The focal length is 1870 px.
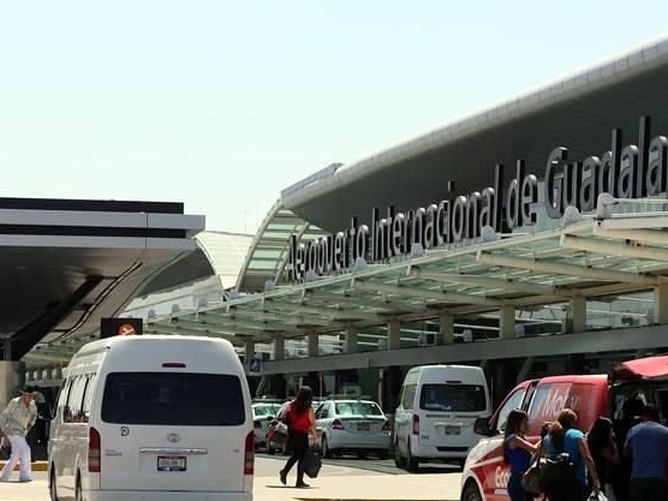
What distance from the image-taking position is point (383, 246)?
59.0 meters

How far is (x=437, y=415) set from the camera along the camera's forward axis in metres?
38.1

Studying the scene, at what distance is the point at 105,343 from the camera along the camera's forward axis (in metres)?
20.7

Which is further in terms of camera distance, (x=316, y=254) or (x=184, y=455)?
(x=316, y=254)

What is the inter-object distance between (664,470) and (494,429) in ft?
8.67

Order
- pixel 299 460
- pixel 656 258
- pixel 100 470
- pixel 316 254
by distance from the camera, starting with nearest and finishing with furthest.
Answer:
pixel 100 470 < pixel 299 460 < pixel 656 258 < pixel 316 254

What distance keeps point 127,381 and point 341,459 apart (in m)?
25.1

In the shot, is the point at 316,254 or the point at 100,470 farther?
the point at 316,254

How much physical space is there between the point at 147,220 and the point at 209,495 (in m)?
18.9

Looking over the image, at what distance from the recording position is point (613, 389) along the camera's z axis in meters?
18.6

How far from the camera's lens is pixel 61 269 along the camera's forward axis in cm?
4609

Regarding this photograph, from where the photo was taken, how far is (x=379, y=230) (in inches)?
2342

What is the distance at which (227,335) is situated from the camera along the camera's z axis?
73.2 m

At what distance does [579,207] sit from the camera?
156 ft

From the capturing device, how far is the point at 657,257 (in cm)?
3588

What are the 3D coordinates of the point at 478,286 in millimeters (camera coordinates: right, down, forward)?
(3614, 900, 46644)

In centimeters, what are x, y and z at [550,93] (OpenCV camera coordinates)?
(590, -428, 5089)

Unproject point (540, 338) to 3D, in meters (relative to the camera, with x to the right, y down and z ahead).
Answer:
(5.11, 2.17, 46.34)

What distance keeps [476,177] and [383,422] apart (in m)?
19.3

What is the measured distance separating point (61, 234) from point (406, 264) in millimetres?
9073

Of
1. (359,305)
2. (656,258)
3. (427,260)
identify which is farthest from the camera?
(359,305)

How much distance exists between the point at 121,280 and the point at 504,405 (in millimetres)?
29340
